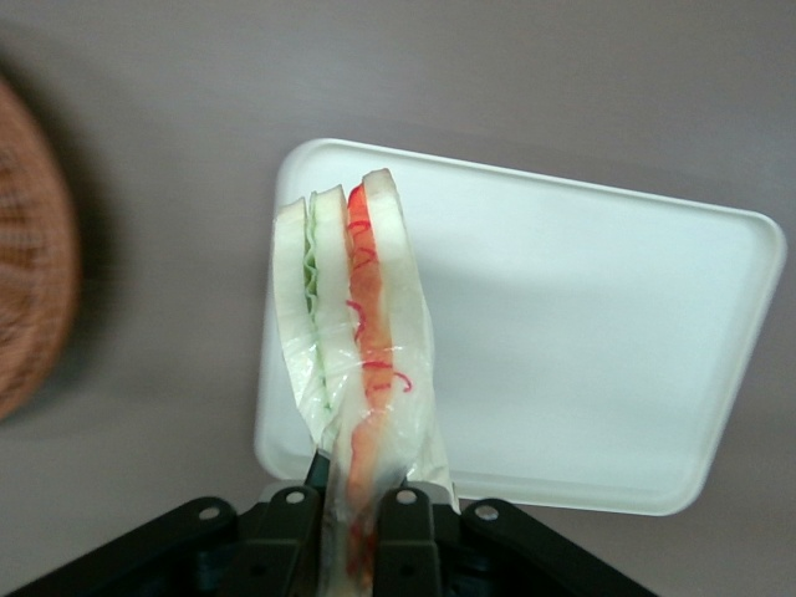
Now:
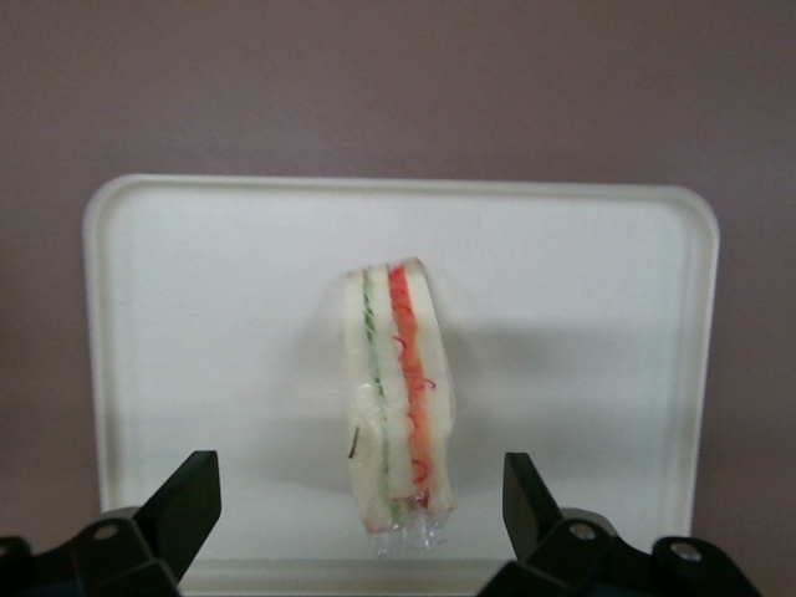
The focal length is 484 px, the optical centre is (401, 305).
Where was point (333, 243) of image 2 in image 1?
[485, 217]
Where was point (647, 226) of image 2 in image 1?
[729, 240]
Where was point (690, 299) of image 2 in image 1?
[747, 301]
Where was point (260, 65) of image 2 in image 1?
[453, 56]
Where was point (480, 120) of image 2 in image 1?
[622, 133]
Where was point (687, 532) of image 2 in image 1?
[700, 474]
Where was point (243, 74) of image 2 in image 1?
[437, 61]
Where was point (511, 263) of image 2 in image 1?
[620, 254]
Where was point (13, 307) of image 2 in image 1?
[209, 234]
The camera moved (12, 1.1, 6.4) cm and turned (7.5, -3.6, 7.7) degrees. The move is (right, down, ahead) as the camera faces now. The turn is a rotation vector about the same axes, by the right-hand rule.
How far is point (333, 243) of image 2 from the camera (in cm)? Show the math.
Same point in image 1: (485, 217)
Lens distortion: small
Without the rotation = (485, 217) rotated by (-7.5, 3.6, -7.7) degrees = (507, 268)
Disparity in x = 507 − 333 = 174 px
Pixels from centre = 507 − 401 = 106 px
Depth = (focal length × move right − pixels from centre × move ahead) ÷ disparity = (484 × 12 − 106 × 6.4) ÷ 174 = (5808 − 678.4) ÷ 174 = 5129.6 ÷ 174 = 29.5 cm
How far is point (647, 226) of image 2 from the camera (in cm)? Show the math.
Same point in image 1: (729, 240)
Lens distortion: small
Without the rotation = (729, 240) rotated by (-7.5, 3.6, -7.7) degrees = (762, 255)
Disparity in x = 762 − 647 = 115 px
Pixels from centre = 762 − 401 = 361 px
Depth = (focal length × move right − pixels from centre × move ahead) ÷ disparity = (484 × 12 − 361 × 6.4) ÷ 115 = (5808 − 2310.4) ÷ 115 = 3497.6 ÷ 115 = 30.4 cm
